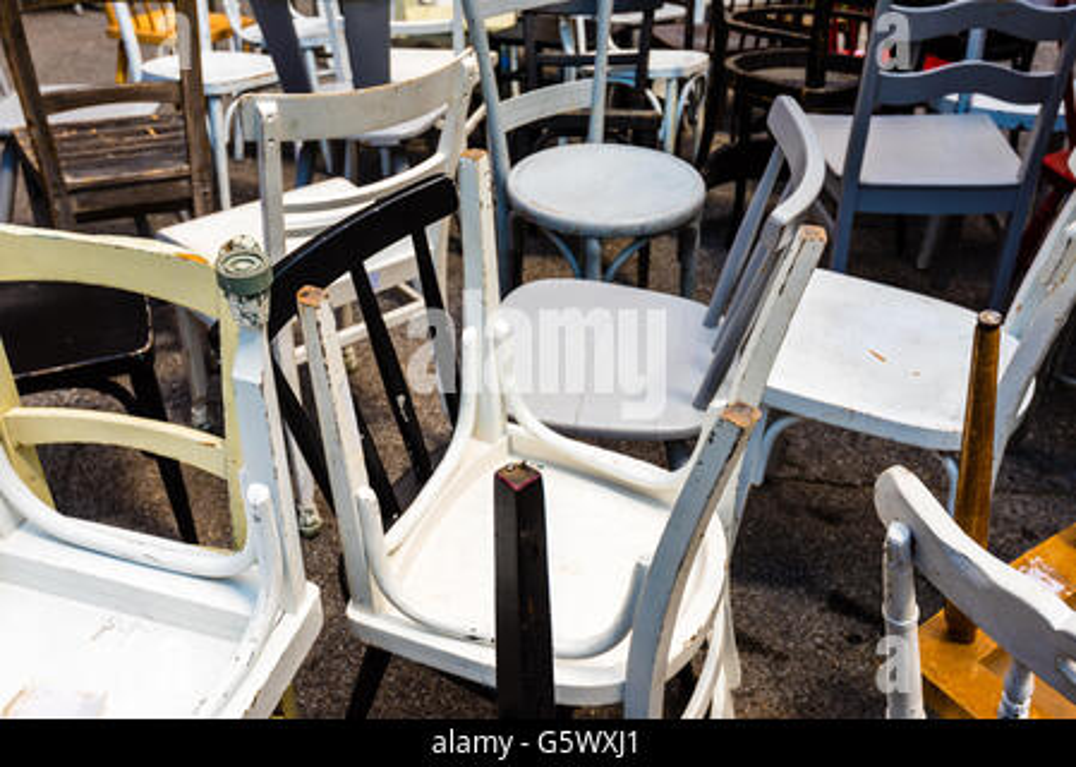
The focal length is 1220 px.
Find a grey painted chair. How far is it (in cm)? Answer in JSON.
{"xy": [657, 329], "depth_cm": 178.1}
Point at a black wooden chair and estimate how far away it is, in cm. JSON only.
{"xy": [389, 367], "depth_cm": 136.1}
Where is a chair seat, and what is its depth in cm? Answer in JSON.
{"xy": [573, 571], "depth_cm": 133.8}
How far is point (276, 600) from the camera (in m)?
1.15
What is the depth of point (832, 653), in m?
1.80
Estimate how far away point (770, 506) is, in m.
2.11
